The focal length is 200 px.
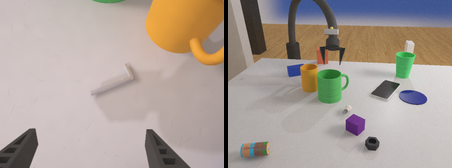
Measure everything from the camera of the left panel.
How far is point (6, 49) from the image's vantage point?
0.657 feet

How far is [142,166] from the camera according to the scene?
0.171 m

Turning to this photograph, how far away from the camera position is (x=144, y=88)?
0.199 metres

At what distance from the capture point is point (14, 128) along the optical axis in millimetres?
172

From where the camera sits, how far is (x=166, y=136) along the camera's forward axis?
0.600ft

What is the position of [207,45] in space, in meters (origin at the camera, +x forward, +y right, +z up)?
(0.226, 0.104, 0.042)

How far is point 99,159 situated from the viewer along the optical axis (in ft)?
0.556

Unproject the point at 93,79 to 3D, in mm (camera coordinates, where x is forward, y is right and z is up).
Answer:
(197, -19, 4)

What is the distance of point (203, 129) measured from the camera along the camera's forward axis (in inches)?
7.43

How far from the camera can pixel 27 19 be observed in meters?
0.216

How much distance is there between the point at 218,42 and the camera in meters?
0.229

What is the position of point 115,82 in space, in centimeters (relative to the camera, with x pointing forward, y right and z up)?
(19.4, 0.3, 0.1)
